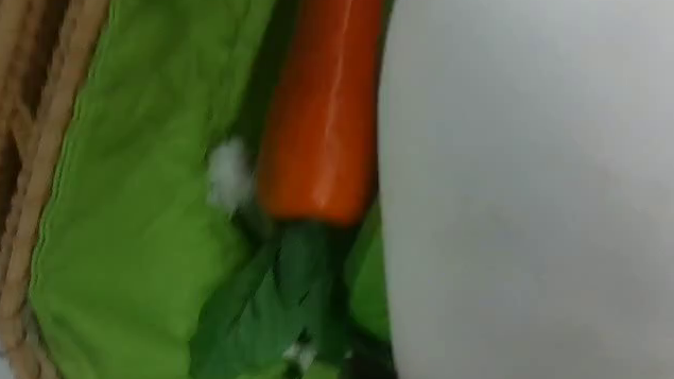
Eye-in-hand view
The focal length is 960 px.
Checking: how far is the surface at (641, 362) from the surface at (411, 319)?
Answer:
Roughly 2 cm.
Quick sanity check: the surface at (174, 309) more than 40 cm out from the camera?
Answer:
No.
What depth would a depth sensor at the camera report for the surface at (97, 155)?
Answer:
Roughly 27 cm.
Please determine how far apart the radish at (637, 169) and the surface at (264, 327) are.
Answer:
Roughly 26 cm.
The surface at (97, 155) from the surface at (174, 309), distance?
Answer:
Roughly 7 cm.
